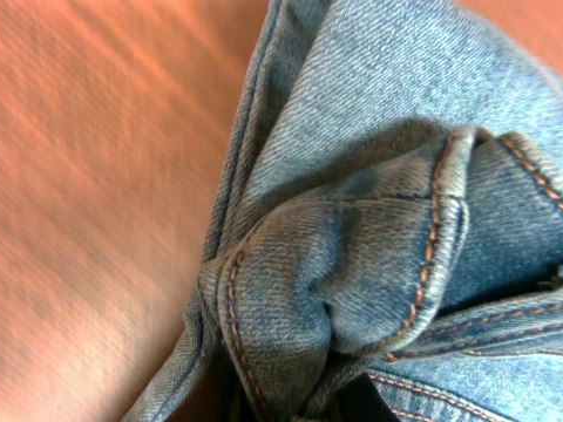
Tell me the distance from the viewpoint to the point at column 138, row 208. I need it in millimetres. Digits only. 147
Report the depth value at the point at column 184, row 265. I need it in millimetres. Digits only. 150
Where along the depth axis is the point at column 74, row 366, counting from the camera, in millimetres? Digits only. 151
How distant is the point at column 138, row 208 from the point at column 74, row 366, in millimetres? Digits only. 69
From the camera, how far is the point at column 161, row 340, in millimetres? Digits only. 152
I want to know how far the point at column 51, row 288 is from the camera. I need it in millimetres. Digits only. 148
